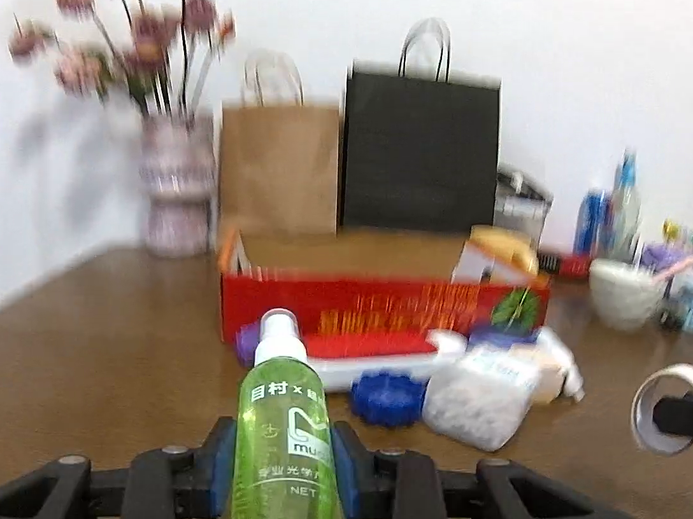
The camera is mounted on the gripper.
1. How far do you reckon the blue lid located at (384, 391) is from the roll located at (644, 399)?
1. 13 inches
2. 7 inches
2
2. Please check if the blue lid located at (384, 391)'s width goes beyond 1 inch.
1. No
2. Yes
2
3. Could you figure out which of the roll located at (644, 399) and the green spray bottle located at (285, 448) is farther away?
1. the green spray bottle
2. the roll
2
